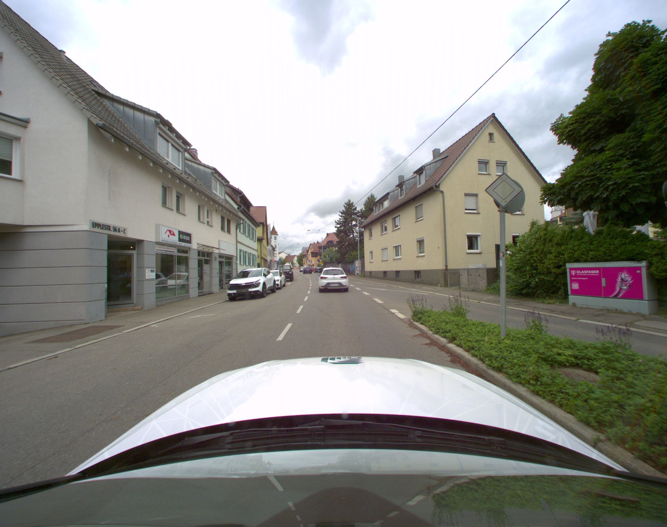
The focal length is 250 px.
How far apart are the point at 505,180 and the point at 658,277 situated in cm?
697

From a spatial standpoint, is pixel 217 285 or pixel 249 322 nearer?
pixel 249 322

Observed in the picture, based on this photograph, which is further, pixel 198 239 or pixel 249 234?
pixel 249 234

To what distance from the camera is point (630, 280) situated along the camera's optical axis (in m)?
7.46

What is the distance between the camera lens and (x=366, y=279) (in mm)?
29724

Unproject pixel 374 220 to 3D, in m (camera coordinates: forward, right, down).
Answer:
(28.80, 4.21, -4.75)

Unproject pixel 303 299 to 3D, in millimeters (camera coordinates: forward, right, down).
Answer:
(11746, -1655, 1721)

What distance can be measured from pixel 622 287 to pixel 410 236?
14485mm

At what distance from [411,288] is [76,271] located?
16283 millimetres

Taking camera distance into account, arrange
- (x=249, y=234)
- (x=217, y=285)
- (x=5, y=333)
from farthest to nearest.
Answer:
(x=249, y=234), (x=217, y=285), (x=5, y=333)

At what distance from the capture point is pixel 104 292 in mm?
8371

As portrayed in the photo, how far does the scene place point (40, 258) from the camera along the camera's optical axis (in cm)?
783

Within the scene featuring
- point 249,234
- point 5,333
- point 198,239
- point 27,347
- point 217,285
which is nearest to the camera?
point 27,347

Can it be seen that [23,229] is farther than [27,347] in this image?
Yes

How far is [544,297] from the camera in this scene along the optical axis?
10.3 meters

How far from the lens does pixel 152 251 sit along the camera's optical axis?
10.8m

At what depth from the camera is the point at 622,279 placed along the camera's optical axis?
7.63 metres

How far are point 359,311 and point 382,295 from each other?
5037 millimetres

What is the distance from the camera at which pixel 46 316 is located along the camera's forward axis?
25.6 feet

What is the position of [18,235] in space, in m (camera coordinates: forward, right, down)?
(7.86, -10.07, -0.83)

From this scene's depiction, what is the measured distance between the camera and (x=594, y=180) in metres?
8.17

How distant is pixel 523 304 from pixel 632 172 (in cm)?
514

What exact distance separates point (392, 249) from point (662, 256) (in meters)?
18.6
